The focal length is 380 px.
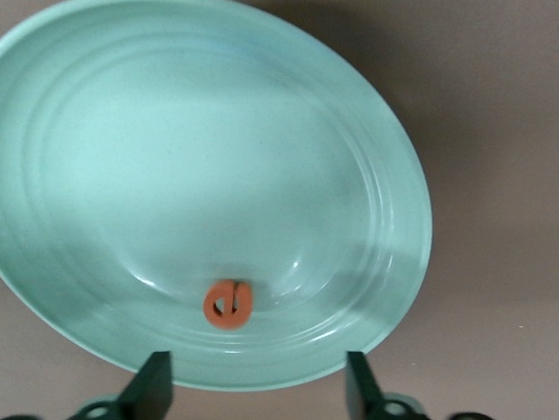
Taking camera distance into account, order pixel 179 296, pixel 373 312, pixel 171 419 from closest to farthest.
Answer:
1. pixel 373 312
2. pixel 179 296
3. pixel 171 419

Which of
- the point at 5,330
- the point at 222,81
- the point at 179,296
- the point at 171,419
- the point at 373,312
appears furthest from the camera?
the point at 171,419

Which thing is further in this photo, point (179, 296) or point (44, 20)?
point (179, 296)

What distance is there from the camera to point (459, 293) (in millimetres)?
198

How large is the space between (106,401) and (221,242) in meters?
0.090

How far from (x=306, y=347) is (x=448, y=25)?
0.162 metres

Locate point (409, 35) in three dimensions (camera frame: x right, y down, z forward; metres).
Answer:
(0.046, -0.062, 0.137)

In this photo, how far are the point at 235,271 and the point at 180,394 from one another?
0.134 meters

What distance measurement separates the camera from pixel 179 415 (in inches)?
11.27

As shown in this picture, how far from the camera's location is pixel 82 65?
0.143m

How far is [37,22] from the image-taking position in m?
0.119

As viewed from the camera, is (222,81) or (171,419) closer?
(222,81)

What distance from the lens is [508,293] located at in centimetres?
19.5

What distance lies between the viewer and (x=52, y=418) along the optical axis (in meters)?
0.306

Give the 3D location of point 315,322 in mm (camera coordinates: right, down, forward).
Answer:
(19, 60, 202)

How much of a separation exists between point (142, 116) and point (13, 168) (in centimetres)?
6.3

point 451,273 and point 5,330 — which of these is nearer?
point 451,273

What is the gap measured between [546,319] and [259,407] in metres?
0.192

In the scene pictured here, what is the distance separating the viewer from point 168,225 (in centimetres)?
18.6

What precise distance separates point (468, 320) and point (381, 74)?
0.144 m

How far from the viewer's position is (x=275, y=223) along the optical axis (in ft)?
0.590

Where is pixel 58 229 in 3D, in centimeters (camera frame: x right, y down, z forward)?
(-10.9, 1.0, 18.8)

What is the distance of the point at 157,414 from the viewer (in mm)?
135
